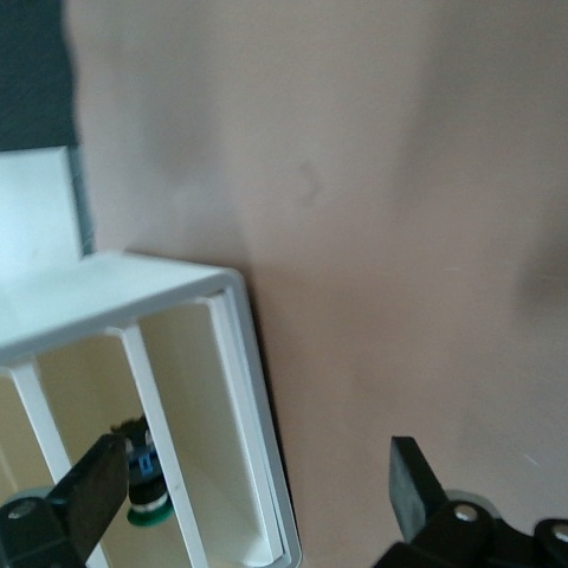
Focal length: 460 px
State whether the green-capped button at (149, 503) appears left or right of the gripper. left
From the camera, how far is the green-capped button at (149, 503)? Answer in cm. around 35.1 cm
For the green-capped button at (149, 503), give the up-or-down offset from the gripper's boresight in the wrist image. Answer in cm. down by 11.9 cm
